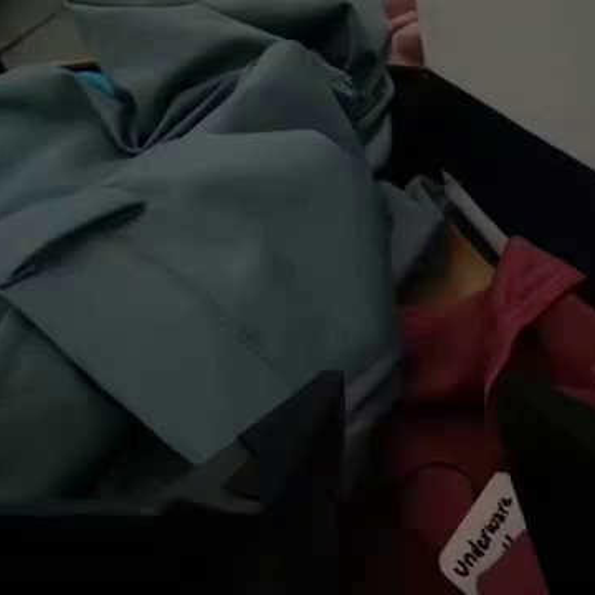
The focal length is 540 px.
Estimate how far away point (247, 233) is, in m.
0.17
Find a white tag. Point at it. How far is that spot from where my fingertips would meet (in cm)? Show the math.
Where the fingertips would meet: pixel (423, 390), depth ≈ 10.9 cm
White tag: pixel (491, 526), depth ≈ 17.8 cm
Forward = object depth − fingertip depth = 17.8 − 10.9 = 6.9 cm
Right of the fingertips ≈ 2.9 cm
Down from the fingertips ≈ 5.7 cm
Straight-line distance = √(forward² + right² + down²) = √(6.9² + 2.9² + 5.7²) = 9.4 cm
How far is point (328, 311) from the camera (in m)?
0.18
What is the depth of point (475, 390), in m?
0.22
